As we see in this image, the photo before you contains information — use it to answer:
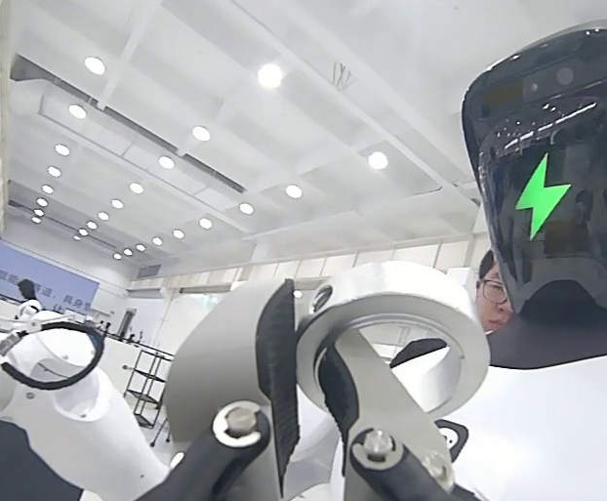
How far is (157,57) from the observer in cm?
646.8

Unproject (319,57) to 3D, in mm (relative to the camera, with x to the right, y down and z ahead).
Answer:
(188, -2192, 5709)

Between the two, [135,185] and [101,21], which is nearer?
[101,21]

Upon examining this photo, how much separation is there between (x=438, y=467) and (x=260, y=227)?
867.3cm

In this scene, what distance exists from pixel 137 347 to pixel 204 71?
12.600ft

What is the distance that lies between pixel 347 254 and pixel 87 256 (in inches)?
177.11

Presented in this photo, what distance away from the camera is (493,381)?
0.312 m

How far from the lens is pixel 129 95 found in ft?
23.555

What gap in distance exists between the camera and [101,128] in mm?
7868

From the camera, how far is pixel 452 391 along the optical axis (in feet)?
0.441

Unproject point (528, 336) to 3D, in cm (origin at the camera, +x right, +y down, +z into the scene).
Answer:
(18.7, 7.0, 37.7)

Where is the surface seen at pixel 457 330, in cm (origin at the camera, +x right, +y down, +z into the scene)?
(4.1, 2.1, 12.3)

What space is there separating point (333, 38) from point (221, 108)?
211.5 centimetres

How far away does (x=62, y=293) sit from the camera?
725.2 cm

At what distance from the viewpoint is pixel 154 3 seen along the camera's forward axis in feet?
18.881

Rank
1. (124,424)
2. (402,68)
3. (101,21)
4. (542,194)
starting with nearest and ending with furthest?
(542,194)
(124,424)
(402,68)
(101,21)

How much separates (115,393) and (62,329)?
140mm

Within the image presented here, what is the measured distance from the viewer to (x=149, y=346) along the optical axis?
23.507ft

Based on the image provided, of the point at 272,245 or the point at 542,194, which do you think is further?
the point at 272,245

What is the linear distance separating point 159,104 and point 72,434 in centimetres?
731.1

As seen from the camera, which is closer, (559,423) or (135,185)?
(559,423)

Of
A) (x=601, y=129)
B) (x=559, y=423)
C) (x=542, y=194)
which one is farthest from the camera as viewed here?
(x=542, y=194)

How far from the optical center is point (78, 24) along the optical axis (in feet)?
20.994
